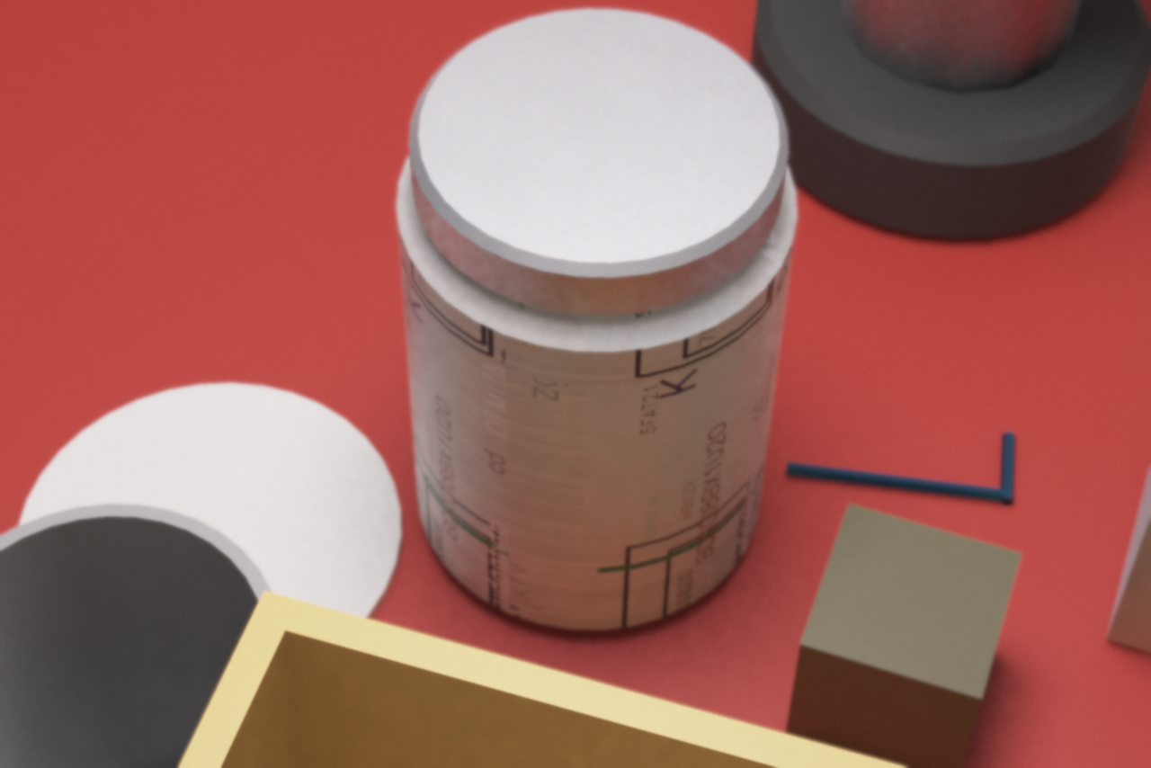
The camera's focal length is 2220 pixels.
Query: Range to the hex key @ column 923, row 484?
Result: 54.0 cm
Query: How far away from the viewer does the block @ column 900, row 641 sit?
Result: 46.9 cm
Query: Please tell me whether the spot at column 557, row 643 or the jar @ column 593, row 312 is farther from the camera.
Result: the spot at column 557, row 643
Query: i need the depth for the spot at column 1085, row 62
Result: 59.0 cm
